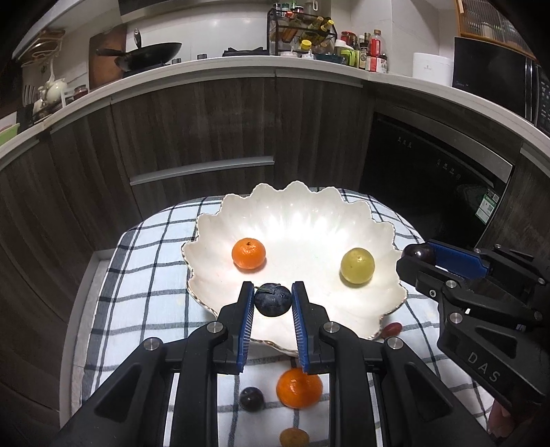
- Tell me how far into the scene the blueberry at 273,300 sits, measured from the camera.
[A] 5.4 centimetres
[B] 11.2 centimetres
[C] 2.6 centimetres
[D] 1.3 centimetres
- B
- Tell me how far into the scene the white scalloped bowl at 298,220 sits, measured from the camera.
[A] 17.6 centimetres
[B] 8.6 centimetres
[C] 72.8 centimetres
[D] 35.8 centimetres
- D
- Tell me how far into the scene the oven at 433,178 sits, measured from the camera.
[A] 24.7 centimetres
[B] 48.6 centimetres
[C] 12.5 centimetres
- B
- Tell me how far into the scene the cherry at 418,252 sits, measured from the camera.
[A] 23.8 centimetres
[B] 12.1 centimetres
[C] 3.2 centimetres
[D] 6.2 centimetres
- B
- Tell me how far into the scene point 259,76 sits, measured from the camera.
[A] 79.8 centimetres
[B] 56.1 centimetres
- B
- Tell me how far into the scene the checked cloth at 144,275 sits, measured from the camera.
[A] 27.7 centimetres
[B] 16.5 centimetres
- A
